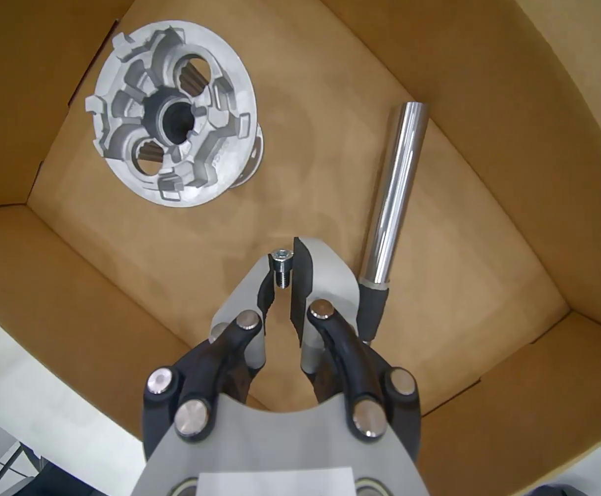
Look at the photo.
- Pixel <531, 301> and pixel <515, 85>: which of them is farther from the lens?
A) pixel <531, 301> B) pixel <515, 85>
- A
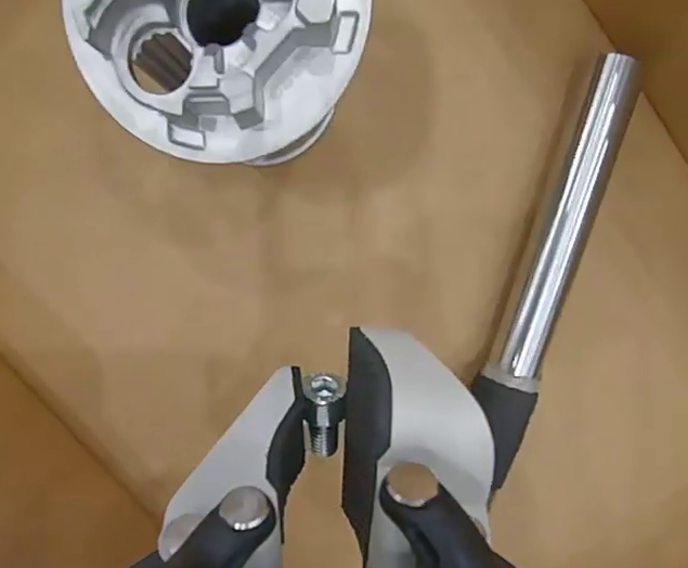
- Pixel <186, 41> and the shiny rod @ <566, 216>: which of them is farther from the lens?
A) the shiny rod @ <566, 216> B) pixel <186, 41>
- A
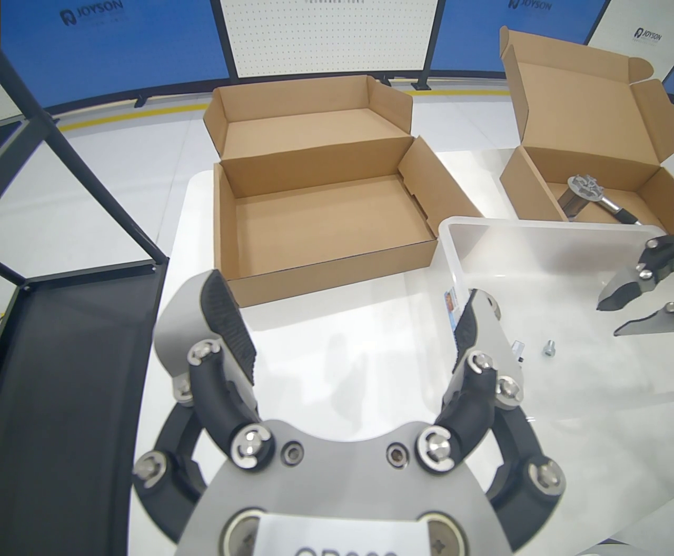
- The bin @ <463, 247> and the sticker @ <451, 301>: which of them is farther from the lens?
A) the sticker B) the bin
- B
